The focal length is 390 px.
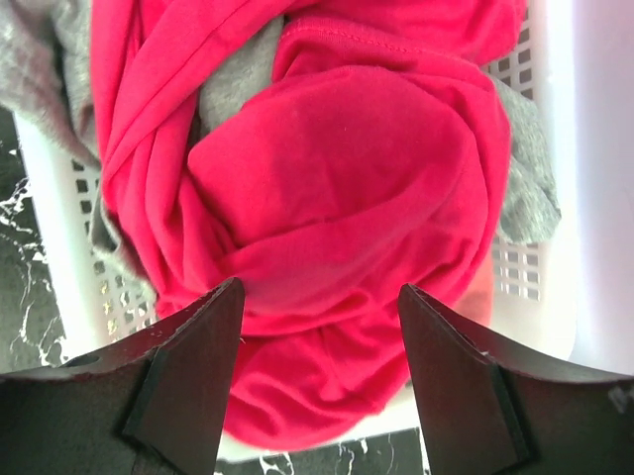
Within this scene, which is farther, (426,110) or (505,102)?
(505,102)

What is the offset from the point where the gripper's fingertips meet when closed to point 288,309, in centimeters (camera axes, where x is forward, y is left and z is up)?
(1.9, 1.2, -1.0)

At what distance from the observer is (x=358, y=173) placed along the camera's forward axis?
0.156 meters

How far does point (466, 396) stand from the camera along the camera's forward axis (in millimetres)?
79

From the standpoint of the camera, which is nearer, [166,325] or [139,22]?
[166,325]

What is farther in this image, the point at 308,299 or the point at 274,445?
the point at 274,445

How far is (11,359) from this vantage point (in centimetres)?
28.6

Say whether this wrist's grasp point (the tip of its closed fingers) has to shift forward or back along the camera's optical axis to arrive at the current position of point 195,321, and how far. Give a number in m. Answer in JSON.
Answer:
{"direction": "back", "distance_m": 0.048}

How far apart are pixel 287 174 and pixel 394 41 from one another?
71 mm

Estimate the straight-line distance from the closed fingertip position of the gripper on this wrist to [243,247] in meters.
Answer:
0.035

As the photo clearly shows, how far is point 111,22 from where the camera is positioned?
148 millimetres

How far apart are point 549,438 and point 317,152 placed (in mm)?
121

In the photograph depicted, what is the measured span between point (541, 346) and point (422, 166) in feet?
0.462

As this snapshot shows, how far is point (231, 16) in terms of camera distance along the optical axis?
0.488ft

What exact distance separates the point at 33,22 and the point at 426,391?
0.638 feet

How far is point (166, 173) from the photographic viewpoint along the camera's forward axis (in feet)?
0.520

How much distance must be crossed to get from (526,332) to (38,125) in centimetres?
27.0

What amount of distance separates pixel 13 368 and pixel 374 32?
0.337 m

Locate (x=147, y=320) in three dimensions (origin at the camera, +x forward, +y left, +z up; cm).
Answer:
(21.6, 9.7, -4.4)

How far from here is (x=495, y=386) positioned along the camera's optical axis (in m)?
0.066

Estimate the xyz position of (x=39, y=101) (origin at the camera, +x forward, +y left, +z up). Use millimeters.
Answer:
(155, 114, 57)

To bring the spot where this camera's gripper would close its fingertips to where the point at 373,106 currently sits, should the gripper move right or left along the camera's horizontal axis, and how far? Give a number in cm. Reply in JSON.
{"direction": "right", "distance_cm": 2.2}

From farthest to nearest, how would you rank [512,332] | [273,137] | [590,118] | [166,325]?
[512,332]
[590,118]
[273,137]
[166,325]

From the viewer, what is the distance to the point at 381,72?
0.150 meters

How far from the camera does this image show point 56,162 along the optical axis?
0.174 m

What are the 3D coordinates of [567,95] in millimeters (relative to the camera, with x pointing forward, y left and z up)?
(196, -126, 75)

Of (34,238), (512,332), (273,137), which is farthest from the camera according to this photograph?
(34,238)
